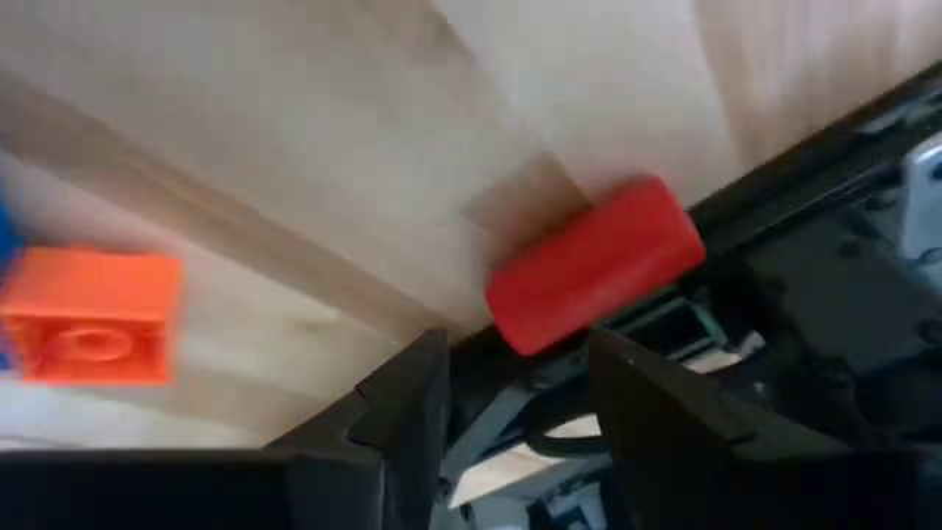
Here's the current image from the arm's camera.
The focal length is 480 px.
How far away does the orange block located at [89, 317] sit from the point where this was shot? Around 4.2 in
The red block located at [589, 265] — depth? Around 5.4 in
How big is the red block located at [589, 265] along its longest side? Around 2.5 in
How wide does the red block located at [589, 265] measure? Around 1.3 in
